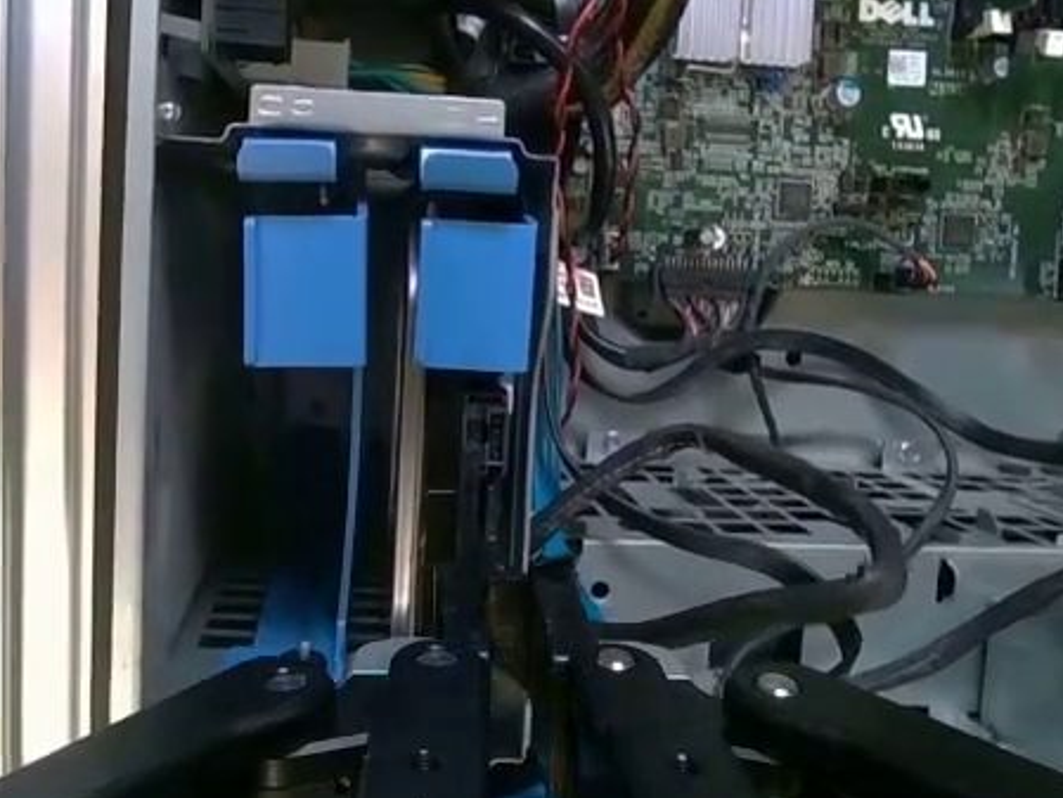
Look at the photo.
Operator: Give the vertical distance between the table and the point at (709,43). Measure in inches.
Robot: 1.4 in
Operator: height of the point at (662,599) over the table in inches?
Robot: 4.2 in
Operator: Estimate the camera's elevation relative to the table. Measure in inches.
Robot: 12.7 in
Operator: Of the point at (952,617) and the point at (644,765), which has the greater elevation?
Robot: the point at (644,765)
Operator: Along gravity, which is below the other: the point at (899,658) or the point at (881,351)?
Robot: the point at (881,351)
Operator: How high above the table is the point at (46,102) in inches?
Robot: 0.0 in
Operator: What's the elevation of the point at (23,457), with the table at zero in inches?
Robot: 0.0 in
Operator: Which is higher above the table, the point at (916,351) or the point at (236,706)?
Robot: the point at (236,706)
